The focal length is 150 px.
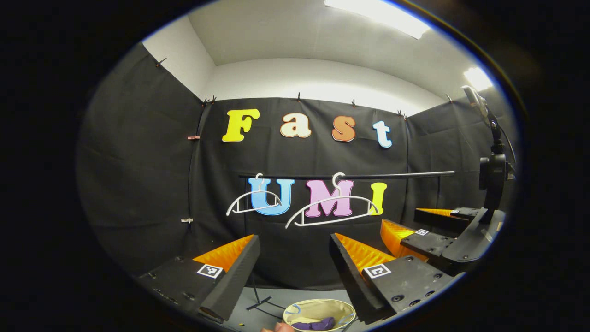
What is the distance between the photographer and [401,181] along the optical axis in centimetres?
107.7

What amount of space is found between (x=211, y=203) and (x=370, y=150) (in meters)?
1.346

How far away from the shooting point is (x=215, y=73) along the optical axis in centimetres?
147.5

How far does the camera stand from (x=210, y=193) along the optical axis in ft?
3.147

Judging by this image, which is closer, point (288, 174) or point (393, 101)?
point (288, 174)

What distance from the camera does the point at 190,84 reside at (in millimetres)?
1164

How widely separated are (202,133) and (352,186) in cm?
127.8

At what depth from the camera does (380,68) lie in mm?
1475

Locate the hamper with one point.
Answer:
(295, 309)

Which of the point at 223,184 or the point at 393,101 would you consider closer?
the point at 223,184

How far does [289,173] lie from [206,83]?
1910 mm

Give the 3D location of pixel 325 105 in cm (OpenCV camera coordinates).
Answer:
(26.1, -61.3, 114.5)

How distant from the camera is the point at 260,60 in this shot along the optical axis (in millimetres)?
1565

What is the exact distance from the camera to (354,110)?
1.164 meters

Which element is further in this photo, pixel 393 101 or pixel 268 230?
pixel 393 101

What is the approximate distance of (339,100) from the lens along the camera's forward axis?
47.75 inches

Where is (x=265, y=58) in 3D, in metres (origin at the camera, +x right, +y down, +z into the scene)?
(-0.450, -1.865, 1.581)

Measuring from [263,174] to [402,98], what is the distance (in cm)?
201.5
